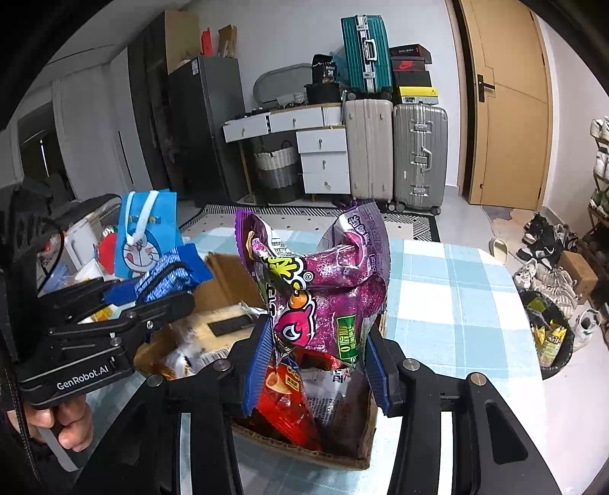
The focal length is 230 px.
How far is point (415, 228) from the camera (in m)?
1.613
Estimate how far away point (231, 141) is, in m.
1.874
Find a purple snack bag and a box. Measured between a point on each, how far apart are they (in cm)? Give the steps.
Purple snack bag: at (324, 299), depth ≈ 11.5 cm
Box: at (231, 286), depth ≈ 31.6 cm
Offset in the image plane ≈ 12.5 cm
Depth offset = 31.6 - 11.5 = 20.1 cm
Straight-line distance = √(offset in the image plane² + depth offset²) = √(12.5² + 20.1²) = 23.7 cm
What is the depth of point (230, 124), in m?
1.776
